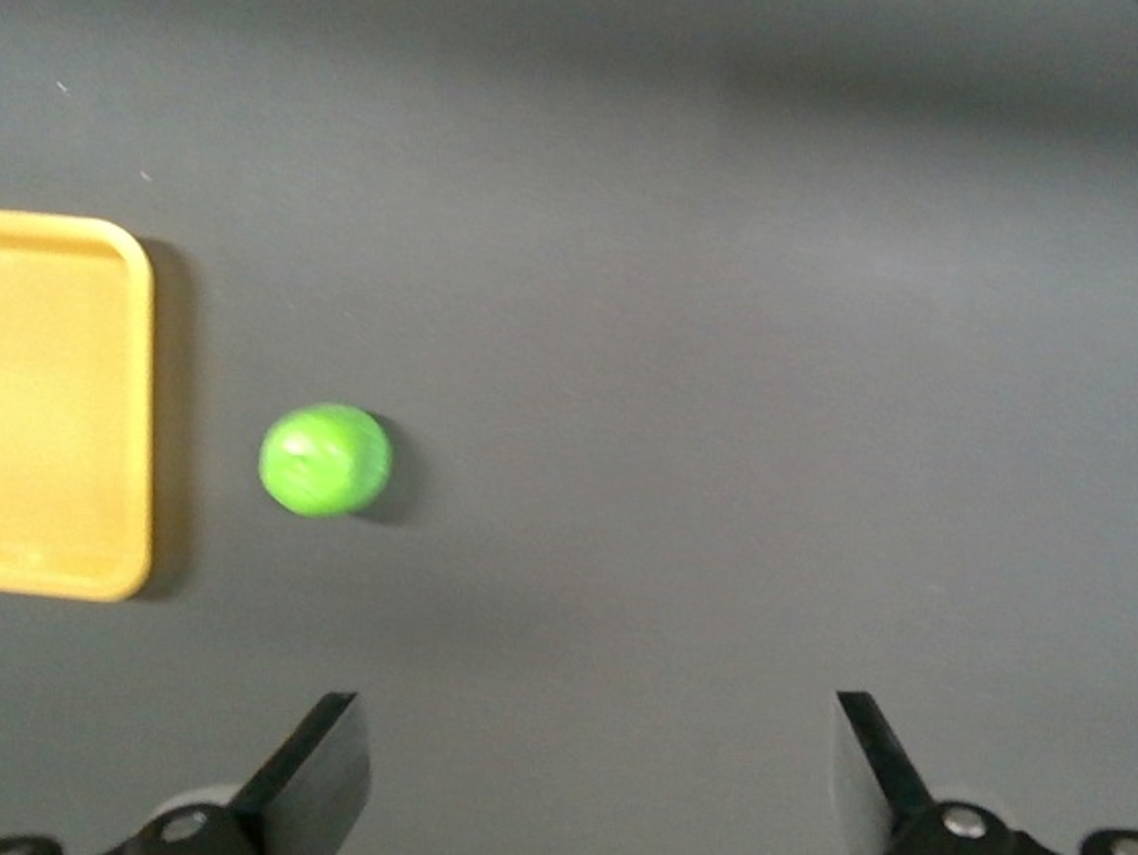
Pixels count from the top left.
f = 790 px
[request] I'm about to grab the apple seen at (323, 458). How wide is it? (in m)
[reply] The apple seen at (323, 458): about 0.09 meters.
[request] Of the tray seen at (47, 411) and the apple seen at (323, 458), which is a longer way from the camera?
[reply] It's the tray.
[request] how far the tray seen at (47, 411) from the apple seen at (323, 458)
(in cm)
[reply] About 25 centimeters apart.
